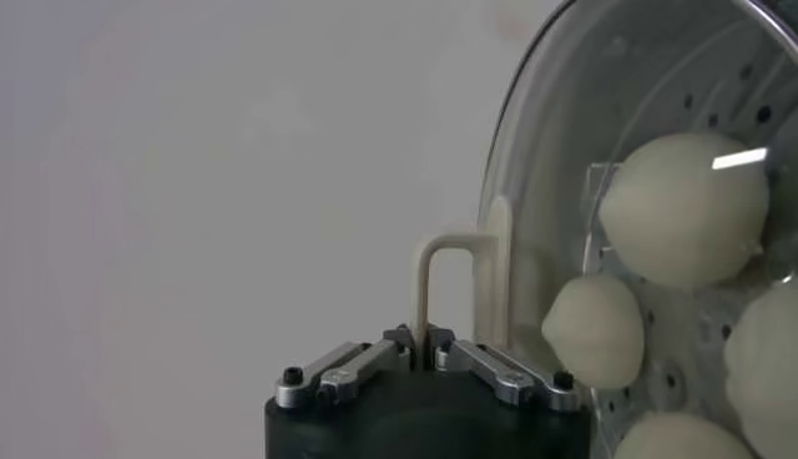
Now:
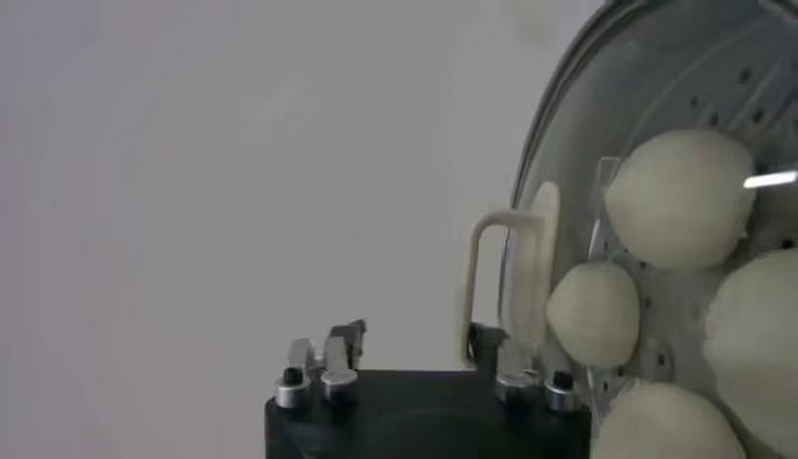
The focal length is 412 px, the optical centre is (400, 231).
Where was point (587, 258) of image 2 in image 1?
[582, 272]
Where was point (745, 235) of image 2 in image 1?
[760, 250]
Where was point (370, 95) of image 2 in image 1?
[345, 103]
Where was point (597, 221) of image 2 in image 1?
[590, 234]
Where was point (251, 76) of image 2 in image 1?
[218, 90]
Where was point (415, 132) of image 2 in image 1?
[395, 139]
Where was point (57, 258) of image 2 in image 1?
[23, 295]
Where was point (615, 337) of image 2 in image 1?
[618, 357]
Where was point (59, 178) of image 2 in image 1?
[19, 210]
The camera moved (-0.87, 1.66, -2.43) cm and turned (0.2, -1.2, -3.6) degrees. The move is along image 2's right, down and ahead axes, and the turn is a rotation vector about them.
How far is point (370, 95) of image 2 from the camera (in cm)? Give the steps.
In image 1: (345, 103)
Lens distortion: small
With the camera's turn undone = (345, 103) rotated by (-0.2, 1.2, 3.6) degrees = (362, 102)
Shift in x = 362 - 370 = -8 px, too small to triangulate
Depth ≈ 54.7 cm
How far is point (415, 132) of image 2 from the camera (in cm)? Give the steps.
In image 1: (395, 139)
Lens distortion: small
With the camera's turn undone = (395, 139) rotated by (-0.2, 1.2, 3.6) degrees = (409, 141)
Shift in y = 141 - 132 = 9 px, too small to triangulate
Depth ≈ 54.9 cm
